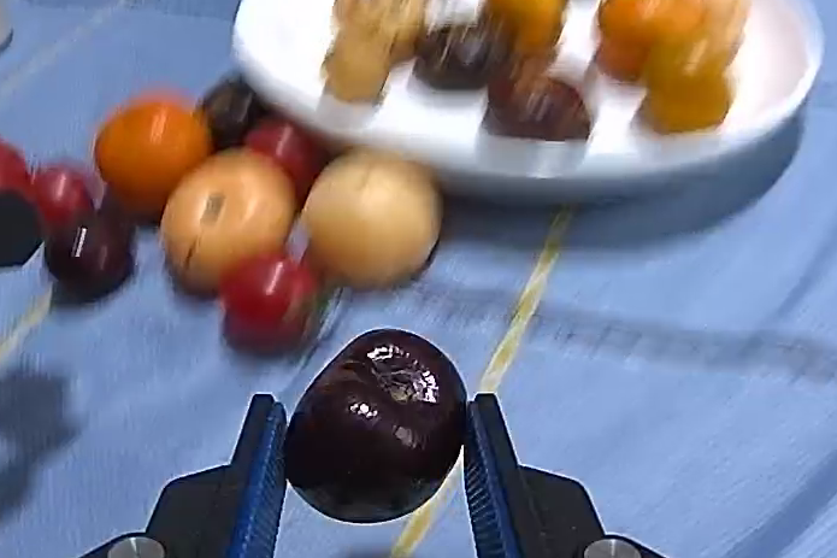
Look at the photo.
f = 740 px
Planning a pinch grasp: is the dark purple plum at 376,424 narrower than the 1.5 cm finger gap?
(A) No
(B) Yes
Answer: A
